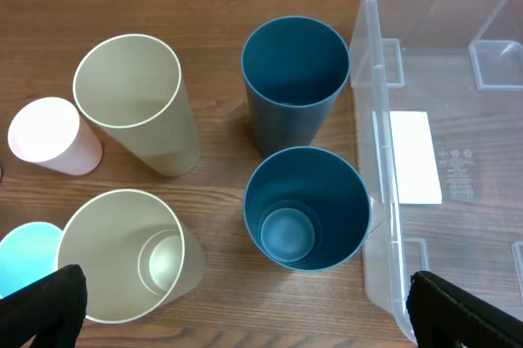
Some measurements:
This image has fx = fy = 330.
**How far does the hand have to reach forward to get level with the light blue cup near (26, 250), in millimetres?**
192 millimetres

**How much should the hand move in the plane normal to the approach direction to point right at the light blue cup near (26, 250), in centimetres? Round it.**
23 centimetres left and 15 centimetres down

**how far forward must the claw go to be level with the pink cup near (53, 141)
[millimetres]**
271 millimetres

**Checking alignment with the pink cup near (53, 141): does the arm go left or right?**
left

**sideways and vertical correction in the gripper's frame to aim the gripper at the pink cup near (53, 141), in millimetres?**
222 millimetres left and 65 millimetres down

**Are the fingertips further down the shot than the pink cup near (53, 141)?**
yes

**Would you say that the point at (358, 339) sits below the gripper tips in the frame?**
yes

